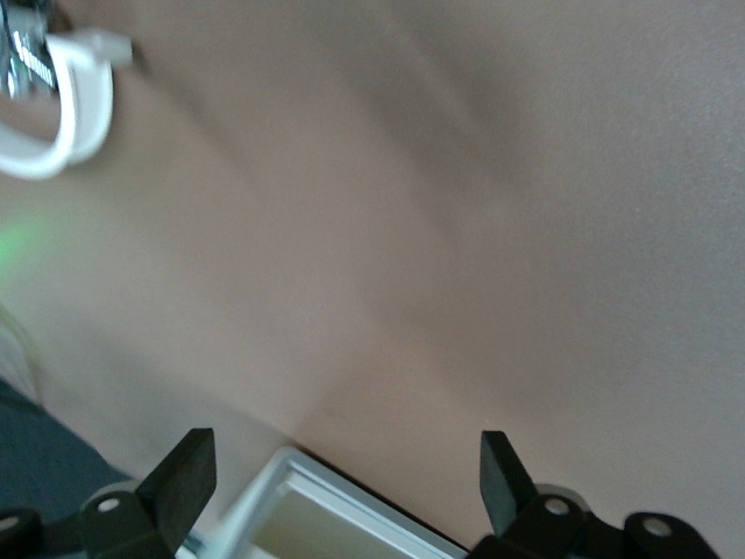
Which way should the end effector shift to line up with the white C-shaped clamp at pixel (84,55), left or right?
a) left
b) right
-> a
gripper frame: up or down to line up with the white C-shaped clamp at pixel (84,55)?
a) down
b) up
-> b
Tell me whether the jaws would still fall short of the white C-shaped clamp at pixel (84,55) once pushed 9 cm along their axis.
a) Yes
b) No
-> b
